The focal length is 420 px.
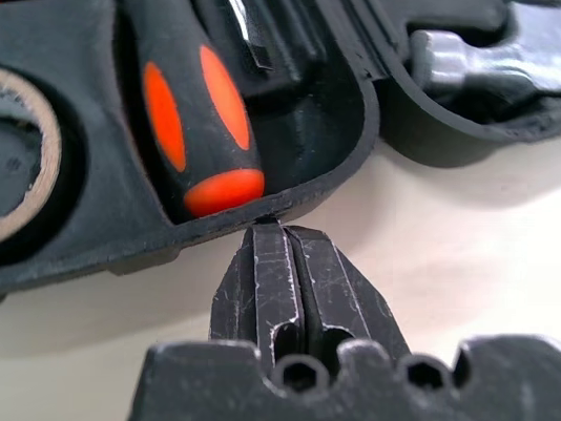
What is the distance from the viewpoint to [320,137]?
134 mm

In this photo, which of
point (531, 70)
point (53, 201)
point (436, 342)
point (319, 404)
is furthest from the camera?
point (531, 70)

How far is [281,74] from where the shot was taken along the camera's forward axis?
14.0 cm

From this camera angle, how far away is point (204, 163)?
109 millimetres

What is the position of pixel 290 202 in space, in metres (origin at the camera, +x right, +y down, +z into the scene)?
(0.002, -0.002, 0.103)

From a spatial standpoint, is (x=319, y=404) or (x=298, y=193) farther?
(x=298, y=193)

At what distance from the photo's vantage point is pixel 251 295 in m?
0.071

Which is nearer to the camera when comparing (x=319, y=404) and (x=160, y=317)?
(x=319, y=404)

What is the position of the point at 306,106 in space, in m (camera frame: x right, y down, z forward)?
(0.009, -0.035, 0.145)

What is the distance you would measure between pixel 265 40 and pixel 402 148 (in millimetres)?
60

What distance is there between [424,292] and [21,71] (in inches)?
5.36

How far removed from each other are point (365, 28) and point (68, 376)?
13.7 centimetres

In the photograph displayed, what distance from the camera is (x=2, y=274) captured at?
0.087 m

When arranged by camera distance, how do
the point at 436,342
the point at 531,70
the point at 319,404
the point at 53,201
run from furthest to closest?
1. the point at 531,70
2. the point at 436,342
3. the point at 53,201
4. the point at 319,404

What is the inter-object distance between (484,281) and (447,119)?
0.053 metres

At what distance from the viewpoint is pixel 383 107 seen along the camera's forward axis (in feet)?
0.473

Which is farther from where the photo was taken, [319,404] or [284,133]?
[284,133]

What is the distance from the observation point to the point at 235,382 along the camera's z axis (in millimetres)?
54

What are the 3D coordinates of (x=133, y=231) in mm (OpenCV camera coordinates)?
(-37, 5, 105)

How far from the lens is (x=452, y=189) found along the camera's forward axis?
0.148 m

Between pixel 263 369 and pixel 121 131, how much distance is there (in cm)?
8.0

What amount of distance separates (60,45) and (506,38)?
0.495 ft

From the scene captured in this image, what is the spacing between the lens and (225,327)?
6.8 centimetres
